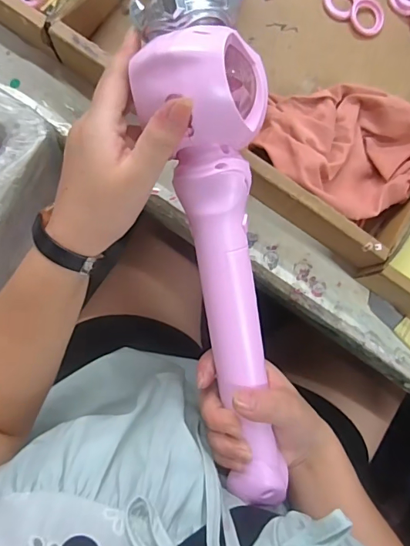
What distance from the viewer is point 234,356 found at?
12.58 inches

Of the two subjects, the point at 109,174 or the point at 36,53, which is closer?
the point at 109,174

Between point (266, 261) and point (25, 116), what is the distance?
9.73 inches

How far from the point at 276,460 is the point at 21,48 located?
426mm

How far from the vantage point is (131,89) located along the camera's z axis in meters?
0.269

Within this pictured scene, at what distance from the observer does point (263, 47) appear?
43.6 cm

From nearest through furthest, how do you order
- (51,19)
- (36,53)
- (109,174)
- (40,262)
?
(109,174), (40,262), (51,19), (36,53)

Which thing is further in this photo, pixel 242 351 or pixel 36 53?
pixel 36 53

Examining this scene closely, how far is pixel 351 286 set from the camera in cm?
42.0

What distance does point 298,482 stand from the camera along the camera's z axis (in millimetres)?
368

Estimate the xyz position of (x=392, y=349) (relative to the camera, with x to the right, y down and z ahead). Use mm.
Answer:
(179, 72, 416)

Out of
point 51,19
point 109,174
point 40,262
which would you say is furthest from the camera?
point 51,19

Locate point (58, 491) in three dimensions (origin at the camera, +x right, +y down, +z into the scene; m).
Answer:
(-0.082, 0.123, 0.252)

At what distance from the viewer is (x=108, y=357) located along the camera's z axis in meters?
0.487

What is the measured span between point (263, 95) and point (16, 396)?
270 millimetres

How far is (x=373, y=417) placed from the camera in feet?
1.846

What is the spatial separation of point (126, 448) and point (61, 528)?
7.4cm

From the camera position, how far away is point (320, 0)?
44.2 centimetres

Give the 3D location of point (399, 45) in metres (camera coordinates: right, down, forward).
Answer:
(0.201, -0.236, 0.446)

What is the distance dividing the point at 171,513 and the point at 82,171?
21.3 centimetres

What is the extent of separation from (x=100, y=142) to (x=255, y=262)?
0.198m

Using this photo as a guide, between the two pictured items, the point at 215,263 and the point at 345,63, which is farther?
the point at 345,63

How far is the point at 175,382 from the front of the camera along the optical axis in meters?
0.383
